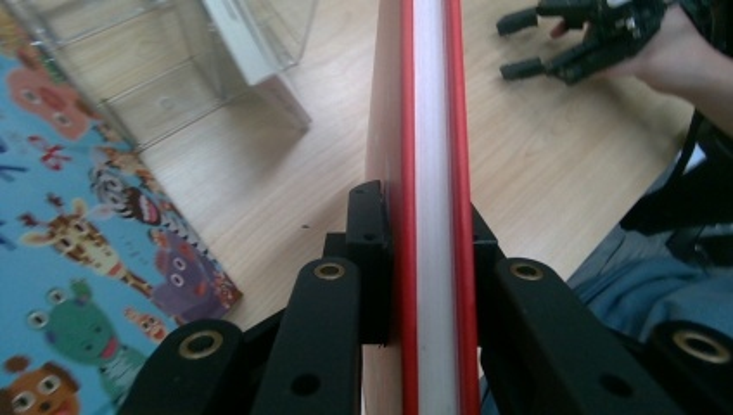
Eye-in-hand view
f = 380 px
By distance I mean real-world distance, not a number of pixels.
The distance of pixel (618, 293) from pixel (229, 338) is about 452 mm.
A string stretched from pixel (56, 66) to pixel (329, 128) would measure 204 mm.
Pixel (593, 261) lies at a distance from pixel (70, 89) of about 532 mm.
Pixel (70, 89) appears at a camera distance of 262 mm.
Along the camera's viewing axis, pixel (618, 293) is 399 mm out.
